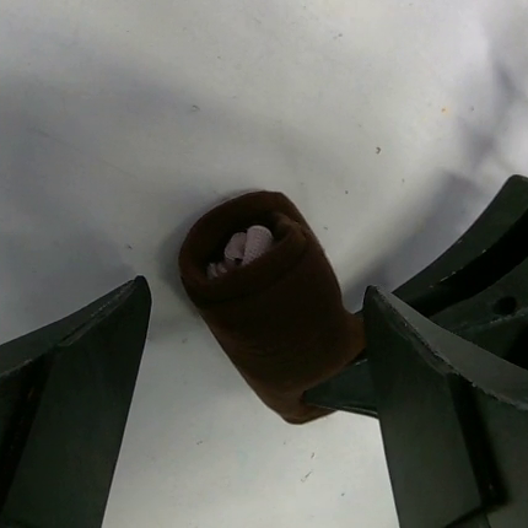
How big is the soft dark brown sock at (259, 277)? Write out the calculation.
Real span ≈ 7.6 cm
Endpoints: (214, 208), (325, 379)
Apparent span = √((325 − 214)² + (379 − 208)²) = 204 px
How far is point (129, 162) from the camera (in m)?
0.144
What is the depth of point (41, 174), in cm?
13.1
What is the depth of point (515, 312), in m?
0.165
